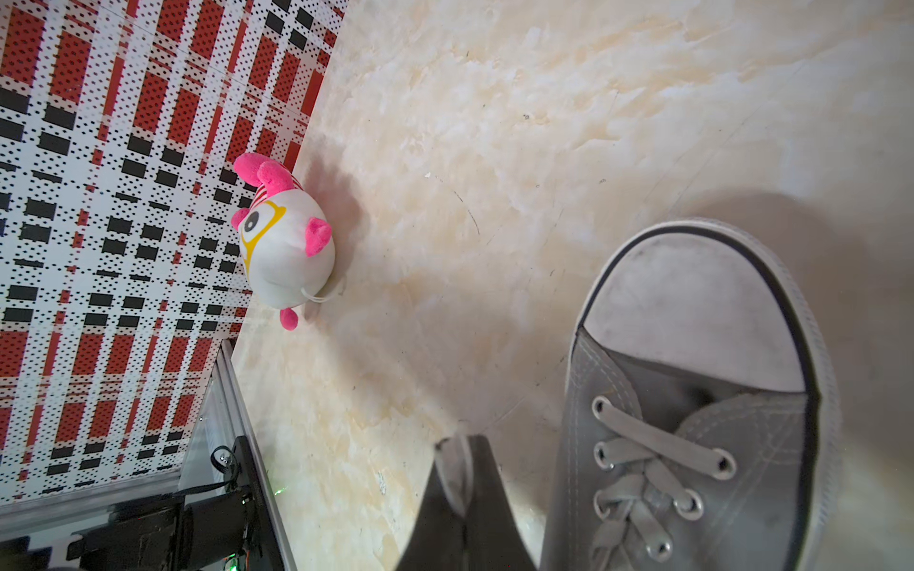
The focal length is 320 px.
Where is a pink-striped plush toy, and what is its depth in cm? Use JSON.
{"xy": [285, 241], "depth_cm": 31.5}
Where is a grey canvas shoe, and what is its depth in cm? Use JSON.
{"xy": [692, 395], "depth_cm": 11.1}
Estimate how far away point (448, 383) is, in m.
0.236
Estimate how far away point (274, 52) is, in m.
0.493
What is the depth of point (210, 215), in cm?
52.3
